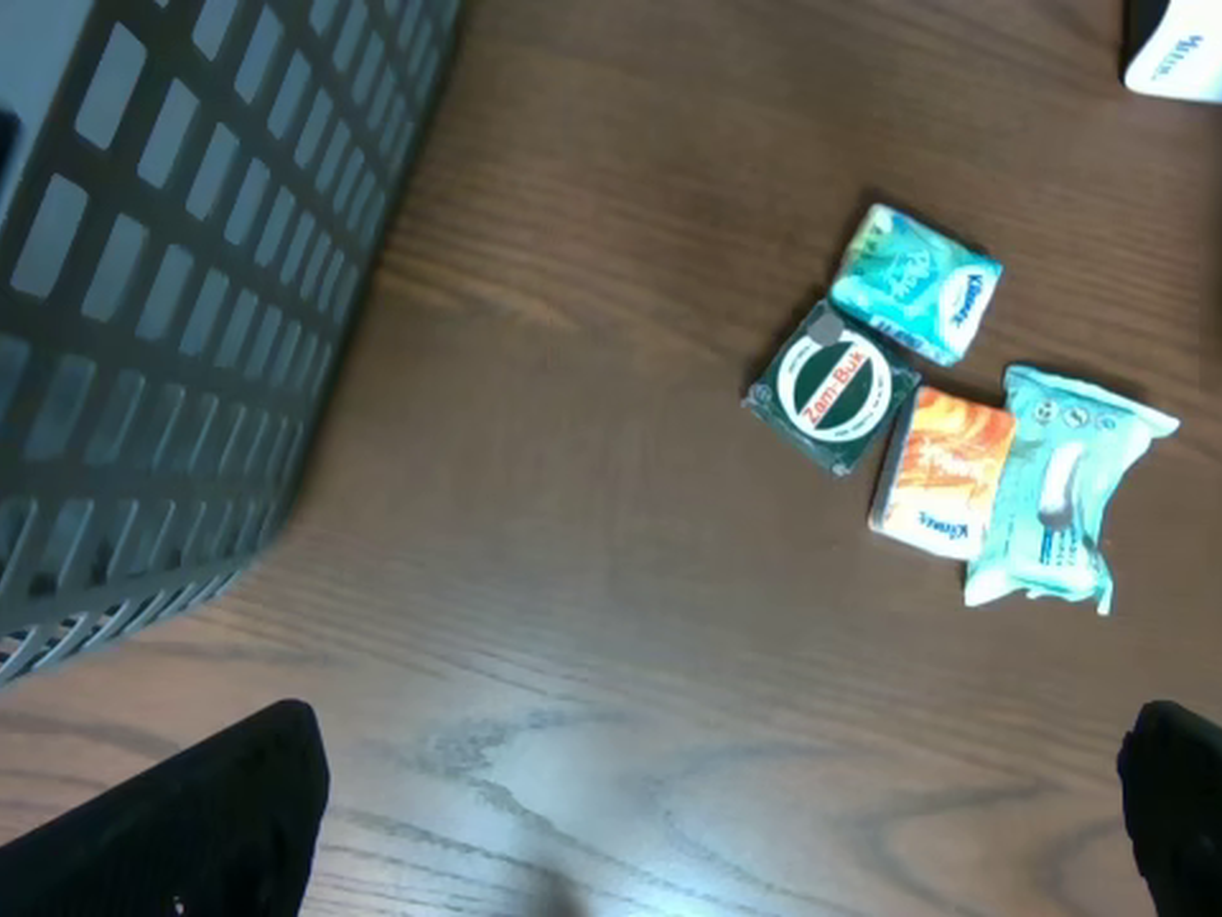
**Do you know how wide the green packet at [831, 390] is (metres)?**
Close to 0.065 m.

**How far away does the green packet at [831, 390] sit from the point where this was shot (metres)?**
The green packet at [831, 390] sits about 0.402 m away.

